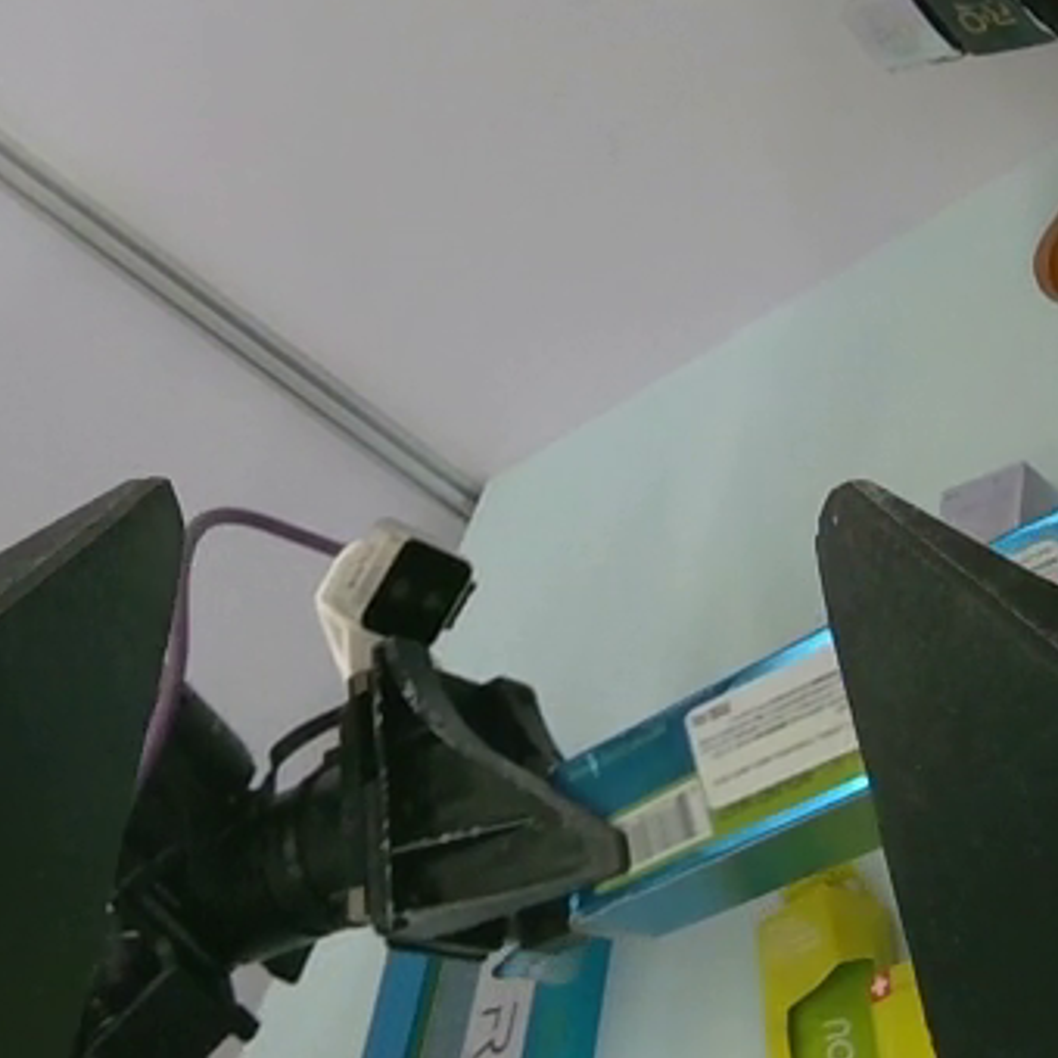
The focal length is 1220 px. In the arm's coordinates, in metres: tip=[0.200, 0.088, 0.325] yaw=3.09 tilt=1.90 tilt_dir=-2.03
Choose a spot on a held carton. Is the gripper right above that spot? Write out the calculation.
Held carton: at (801, 776)
Going straight down, the gripper lands: right of the image
Error right in the image ~ -0.066 m
Error up in the image ~ 0.137 m
Image right, in the arm's axes = (cos(yaw), sin(yaw)) = (cos(3.09), sin(3.09)) = (-0.999, 0.052)
Image up, in the arm's axes = (-sin(yaw), cos(yaw)) = (-0.052, -0.999)
Move = error right * image right + error up * image up = -0.066 * (-0.999, 0.052) + 0.137 * (-0.052, -0.999) = (0.059, -0.140) m
Target = tip + move = (0.200, 0.088) + (0.059, -0.140) = (0.259, -0.052) m
Distance to move = sqrt(0.059**2 + (-0.140)**2) = 0.152 m
Lined up (within 0.02 m)? 0.152 >= 0.02, so no
